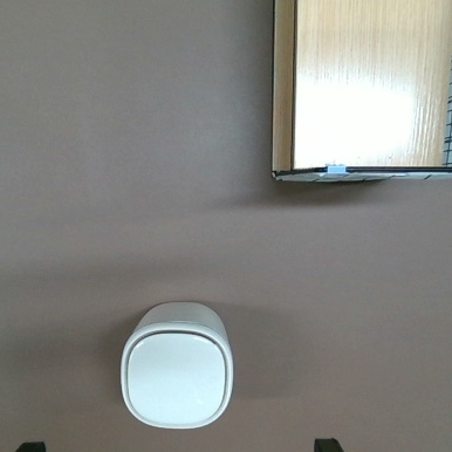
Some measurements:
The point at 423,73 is 162 millimetres above the table.
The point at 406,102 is 162 millimetres above the table.
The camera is 638 millimetres above the table.
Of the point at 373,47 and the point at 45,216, the point at 45,216 is lower.
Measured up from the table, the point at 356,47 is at 161 millimetres.
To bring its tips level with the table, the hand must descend 497 millimetres.
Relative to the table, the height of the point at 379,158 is 162 millimetres.
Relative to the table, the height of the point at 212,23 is 0 millimetres.
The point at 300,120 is 162 millimetres above the table.
